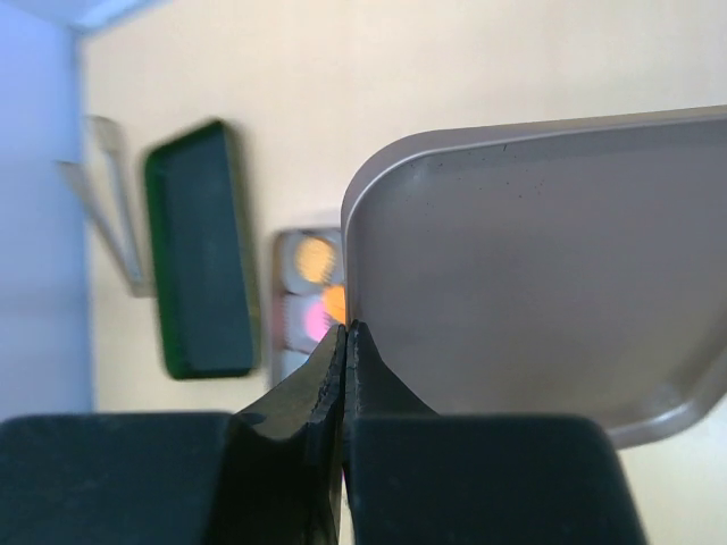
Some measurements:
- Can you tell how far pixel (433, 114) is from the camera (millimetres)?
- 407mm
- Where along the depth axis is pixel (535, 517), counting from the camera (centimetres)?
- 3.0cm
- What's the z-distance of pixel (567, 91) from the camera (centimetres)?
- 35.4cm
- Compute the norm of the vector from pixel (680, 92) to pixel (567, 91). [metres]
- 0.076m
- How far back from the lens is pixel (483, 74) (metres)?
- 0.384m
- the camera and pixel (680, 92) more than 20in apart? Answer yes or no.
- No
